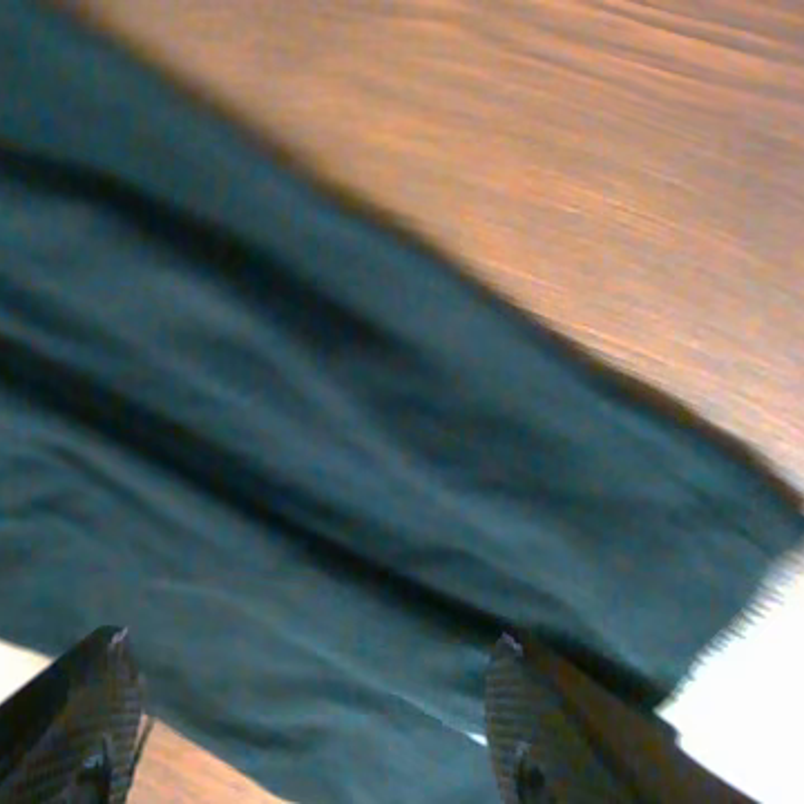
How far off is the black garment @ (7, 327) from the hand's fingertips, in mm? Something like 190 millimetres.
